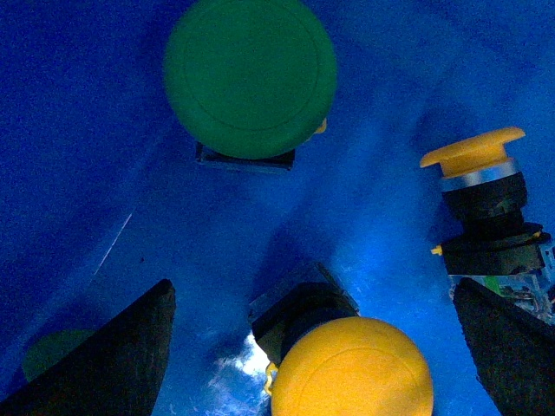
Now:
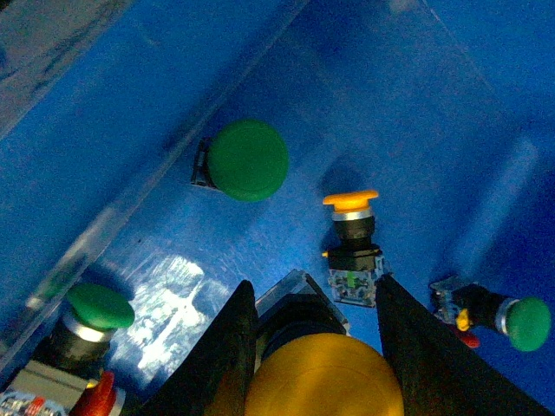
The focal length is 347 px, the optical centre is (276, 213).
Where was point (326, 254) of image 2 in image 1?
[439, 250]
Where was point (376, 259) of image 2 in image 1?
[542, 250]
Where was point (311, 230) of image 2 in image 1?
[408, 215]
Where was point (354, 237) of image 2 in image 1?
[488, 216]
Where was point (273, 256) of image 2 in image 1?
[350, 262]
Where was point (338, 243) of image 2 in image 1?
[458, 228]
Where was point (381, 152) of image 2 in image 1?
[511, 73]
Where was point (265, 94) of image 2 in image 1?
hidden
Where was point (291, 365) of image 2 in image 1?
moved
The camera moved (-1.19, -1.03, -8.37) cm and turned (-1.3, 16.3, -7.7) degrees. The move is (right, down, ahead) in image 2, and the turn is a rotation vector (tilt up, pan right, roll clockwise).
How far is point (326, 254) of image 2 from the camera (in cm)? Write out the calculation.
Match in image 1: (439, 250)
Lens distortion: small
With the camera's turn undone = (439, 250) rotated by (1.3, -16.3, 7.7) degrees = (325, 253)
Parallax in x = 325 - 326 = -1 px, too small to triangulate
Depth: about 24.5 cm
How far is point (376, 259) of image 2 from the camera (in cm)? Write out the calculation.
Match in image 1: (542, 250)
Lens distortion: small
With the camera's turn undone = (542, 250) rotated by (1.3, -16.3, 7.7) degrees = (405, 261)
Parallax in x = 405 - 376 = 29 px
Pixels from centre = 405 - 276 = 129 px
Depth = (focal length * move right - pixels from centre * move ahead) / parallax = (347 * (-1.19) - 129 * (-8.37)) / 29 = (-412.93 - (-1079.73)) / 29 = 666.8 / 29 = 23.0 cm
